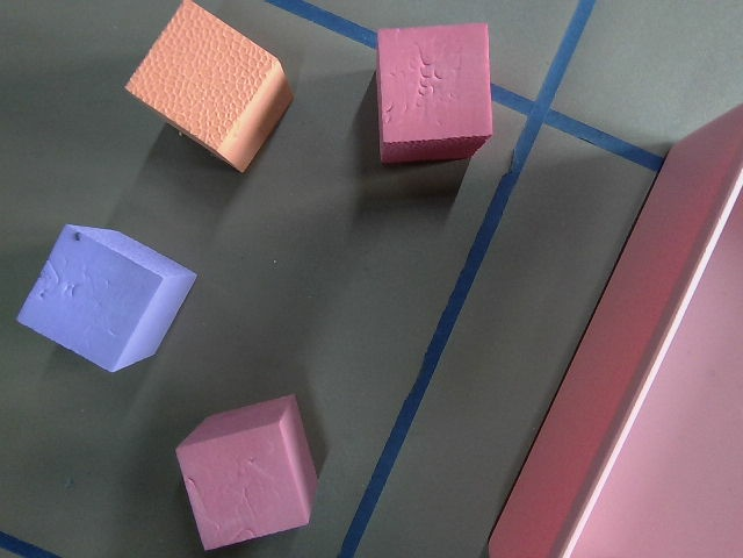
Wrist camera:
Teleop here, how wide is the purple cube near column 107, row 297 so I can set the jaws (millimeters)?
Answer:
77
Estimate depth: the purple cube near column 107, row 297. Report lengths in millimeters.
Answer:
288
